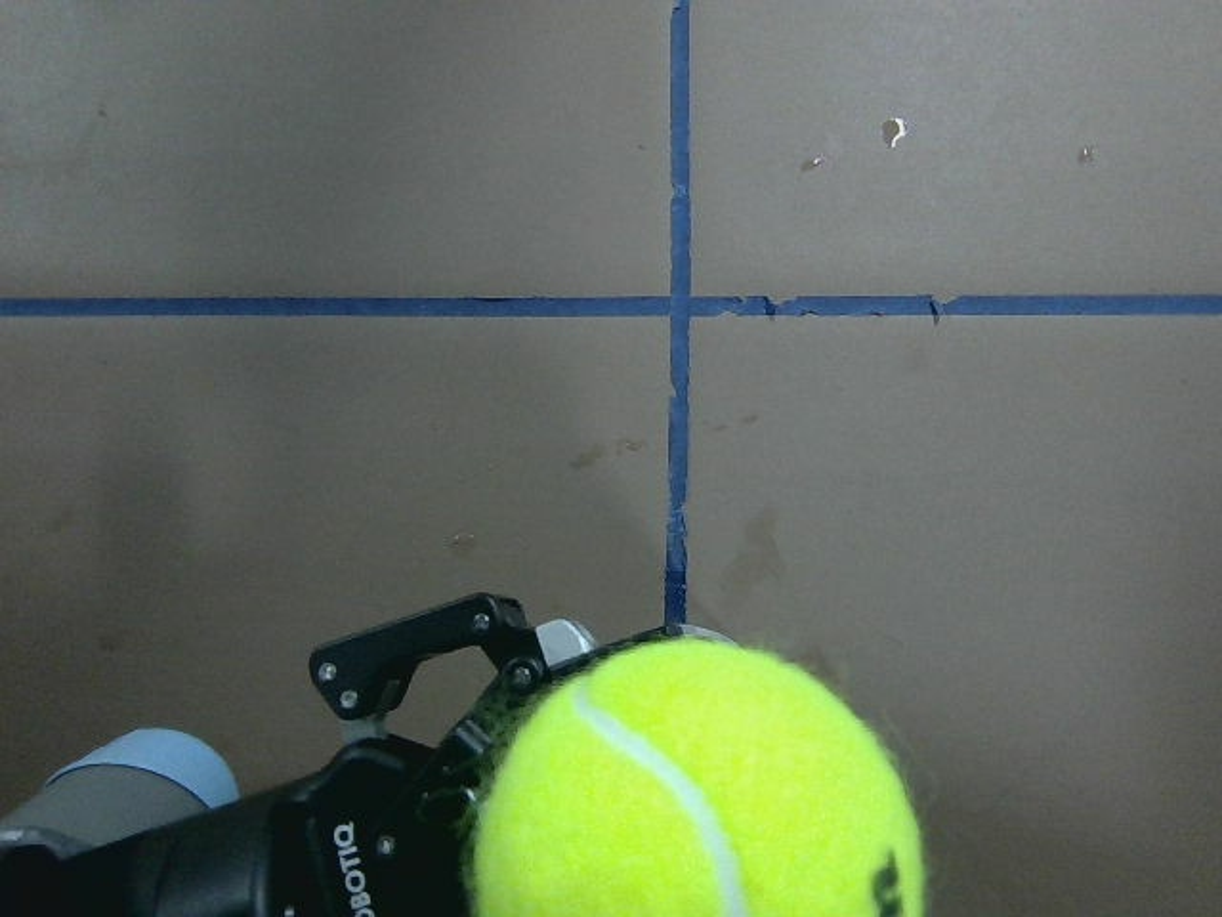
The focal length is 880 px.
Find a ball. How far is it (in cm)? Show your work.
Location: (690, 778)
Endpoints: (493, 776), (898, 776)
Apparent size = 898 − 493 = 405 px
True size ≈ 7.3 cm
Depth = focal length × true size ÷ apparent size = 880 × 7.3 ÷ 405 = 15.9 cm
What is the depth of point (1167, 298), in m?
0.433
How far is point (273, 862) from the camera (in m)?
0.215
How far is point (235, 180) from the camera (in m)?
0.479
